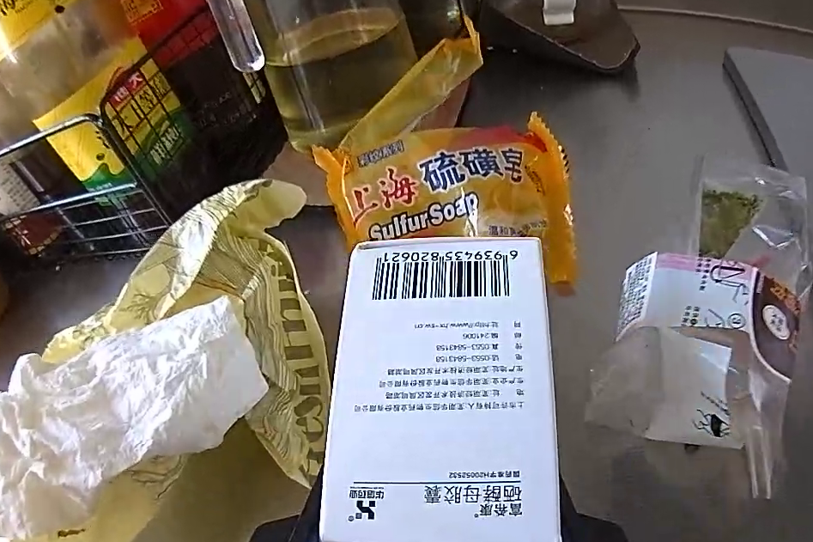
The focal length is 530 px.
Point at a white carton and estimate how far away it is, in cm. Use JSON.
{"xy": [442, 404], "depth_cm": 10.1}
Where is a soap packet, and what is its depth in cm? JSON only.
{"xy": [452, 187], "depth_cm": 18.5}
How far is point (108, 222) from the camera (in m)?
0.245
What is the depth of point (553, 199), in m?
0.193
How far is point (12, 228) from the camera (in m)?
0.254
